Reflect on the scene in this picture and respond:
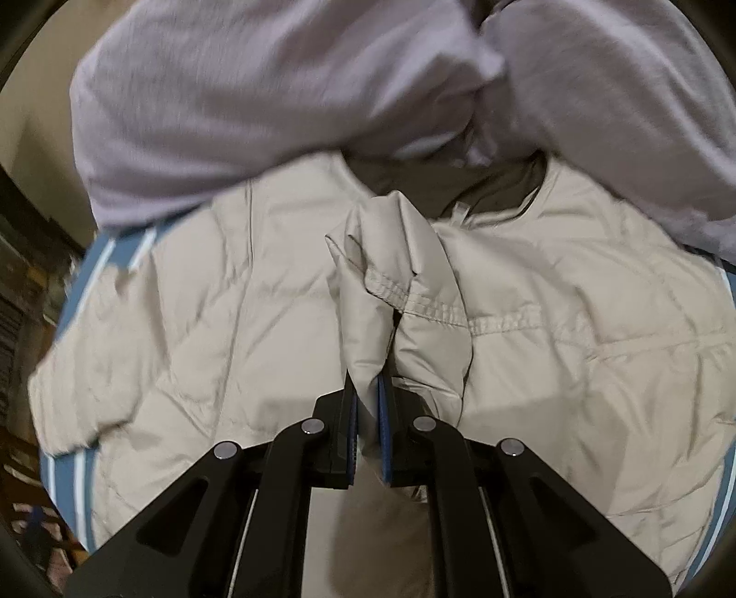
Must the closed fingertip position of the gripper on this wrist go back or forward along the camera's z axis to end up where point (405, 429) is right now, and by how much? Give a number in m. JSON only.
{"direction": "back", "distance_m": 0.050}

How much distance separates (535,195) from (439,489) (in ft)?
0.758

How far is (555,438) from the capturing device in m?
0.113

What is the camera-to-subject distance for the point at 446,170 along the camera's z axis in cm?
21.5

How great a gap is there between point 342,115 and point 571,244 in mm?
211

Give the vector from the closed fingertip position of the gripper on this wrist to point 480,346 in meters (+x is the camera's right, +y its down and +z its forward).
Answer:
(0.058, -0.013, 0.008)

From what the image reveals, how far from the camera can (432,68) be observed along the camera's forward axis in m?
0.159

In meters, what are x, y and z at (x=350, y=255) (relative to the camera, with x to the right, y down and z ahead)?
(-0.007, -0.019, 0.120)

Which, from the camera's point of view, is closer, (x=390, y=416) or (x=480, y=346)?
(x=390, y=416)

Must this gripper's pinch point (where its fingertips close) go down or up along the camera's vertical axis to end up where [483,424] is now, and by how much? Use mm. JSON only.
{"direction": "down", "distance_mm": 23}

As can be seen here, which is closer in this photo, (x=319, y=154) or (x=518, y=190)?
(x=518, y=190)

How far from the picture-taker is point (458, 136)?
22.8 cm

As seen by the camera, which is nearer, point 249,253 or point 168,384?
point 168,384

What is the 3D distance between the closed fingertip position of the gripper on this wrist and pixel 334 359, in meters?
0.036

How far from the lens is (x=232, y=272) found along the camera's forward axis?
0.205m

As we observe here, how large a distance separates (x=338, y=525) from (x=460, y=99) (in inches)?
12.20

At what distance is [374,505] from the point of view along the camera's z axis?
0.350ft

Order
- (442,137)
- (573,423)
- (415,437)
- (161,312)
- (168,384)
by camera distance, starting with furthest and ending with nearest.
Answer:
(442,137) > (161,312) > (168,384) > (573,423) > (415,437)

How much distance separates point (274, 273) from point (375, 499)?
0.159 m

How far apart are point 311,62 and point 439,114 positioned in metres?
0.119

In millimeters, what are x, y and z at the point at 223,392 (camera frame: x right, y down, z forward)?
(-93, 60, 162)

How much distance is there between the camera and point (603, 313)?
0.476ft

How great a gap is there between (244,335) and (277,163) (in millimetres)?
171

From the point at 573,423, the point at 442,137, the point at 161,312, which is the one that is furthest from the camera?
the point at 442,137

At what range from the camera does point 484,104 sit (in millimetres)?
195

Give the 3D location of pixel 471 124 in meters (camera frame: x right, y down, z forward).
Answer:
(0.100, -0.167, 0.218)

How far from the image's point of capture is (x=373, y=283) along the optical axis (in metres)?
0.114
